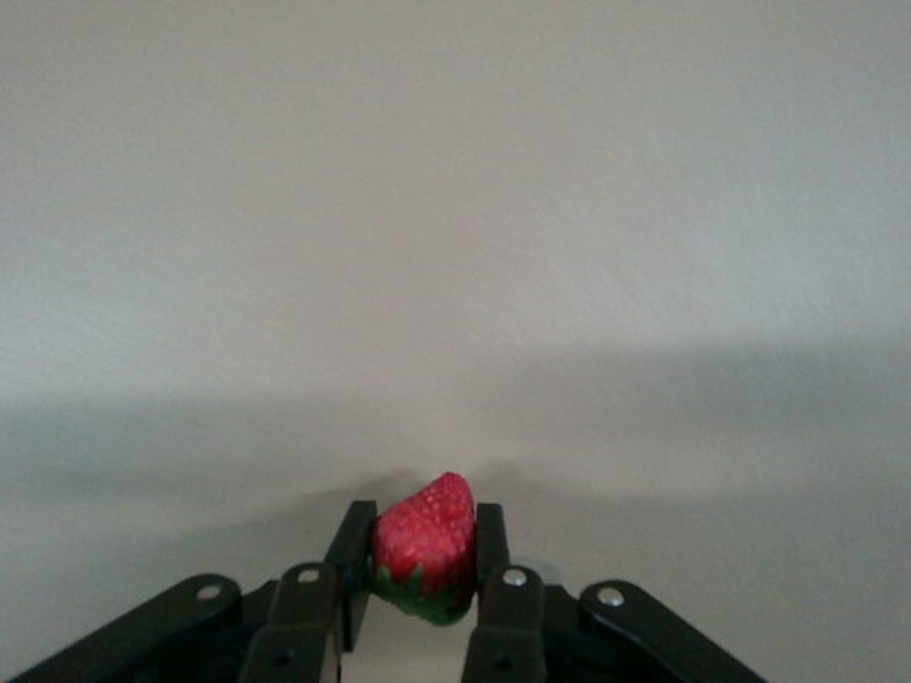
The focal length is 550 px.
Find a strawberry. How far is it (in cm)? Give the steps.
Location: (422, 539)
Endpoints: (422, 490), (422, 616)
Span in the image = 616 - 490 = 126 px
True span ~ 3.2 cm
Depth = focal length * true span / span in the image = 550 * 3.2 / 126 = 14.0 cm
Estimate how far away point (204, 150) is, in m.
0.191
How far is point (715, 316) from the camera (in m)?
0.199
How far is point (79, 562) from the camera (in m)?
0.184
